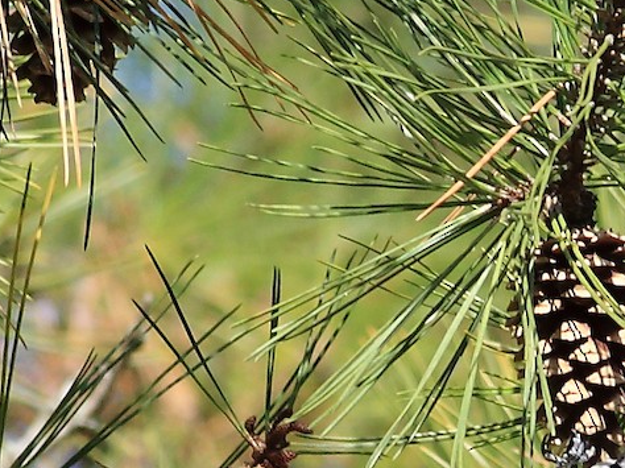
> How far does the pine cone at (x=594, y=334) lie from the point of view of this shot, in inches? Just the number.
28.3
